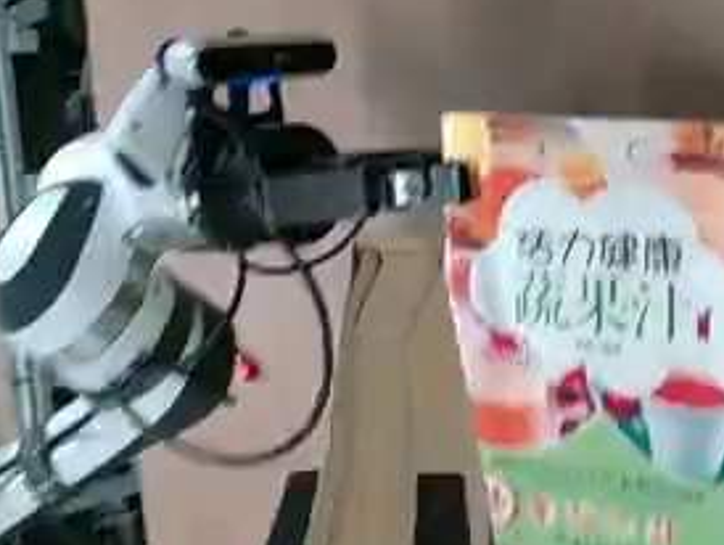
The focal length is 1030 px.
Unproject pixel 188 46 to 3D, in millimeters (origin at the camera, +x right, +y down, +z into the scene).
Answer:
(-87, -114, 514)

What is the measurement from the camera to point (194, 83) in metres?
0.504

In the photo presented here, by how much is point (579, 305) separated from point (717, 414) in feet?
0.312

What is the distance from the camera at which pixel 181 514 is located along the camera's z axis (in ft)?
4.827

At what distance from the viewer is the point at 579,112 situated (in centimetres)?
58.2

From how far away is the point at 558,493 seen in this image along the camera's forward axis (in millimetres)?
617

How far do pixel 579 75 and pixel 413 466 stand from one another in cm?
46.3

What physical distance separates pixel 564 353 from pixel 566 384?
20 millimetres

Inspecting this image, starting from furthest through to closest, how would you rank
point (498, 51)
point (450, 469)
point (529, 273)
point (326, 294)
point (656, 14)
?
point (326, 294) > point (498, 51) > point (529, 273) > point (656, 14) > point (450, 469)

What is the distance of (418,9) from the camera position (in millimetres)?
710

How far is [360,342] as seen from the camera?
7.20 inches

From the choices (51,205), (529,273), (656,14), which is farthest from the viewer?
(529,273)

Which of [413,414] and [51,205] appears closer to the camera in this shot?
[413,414]

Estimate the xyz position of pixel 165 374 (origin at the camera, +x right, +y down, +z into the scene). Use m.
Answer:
(-0.104, 0.053, 0.569)

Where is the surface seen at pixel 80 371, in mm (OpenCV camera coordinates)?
(-148, 51, 564)

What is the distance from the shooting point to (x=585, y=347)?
57.5 cm

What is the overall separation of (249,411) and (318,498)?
1033 millimetres

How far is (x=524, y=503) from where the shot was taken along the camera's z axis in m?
0.634

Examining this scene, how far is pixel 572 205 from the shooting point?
1.824 feet

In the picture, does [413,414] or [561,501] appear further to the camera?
[561,501]

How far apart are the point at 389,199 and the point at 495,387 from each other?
161 mm

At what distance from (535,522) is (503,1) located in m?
0.321
